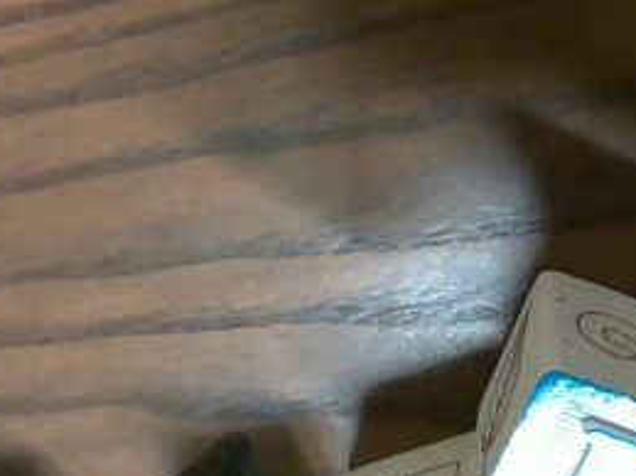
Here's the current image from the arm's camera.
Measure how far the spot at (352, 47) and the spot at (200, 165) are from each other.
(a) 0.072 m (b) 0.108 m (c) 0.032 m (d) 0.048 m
(c) 0.032 m
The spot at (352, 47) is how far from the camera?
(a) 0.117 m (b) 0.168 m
(a) 0.117 m
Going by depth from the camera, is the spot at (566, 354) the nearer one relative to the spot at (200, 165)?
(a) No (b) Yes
(b) Yes
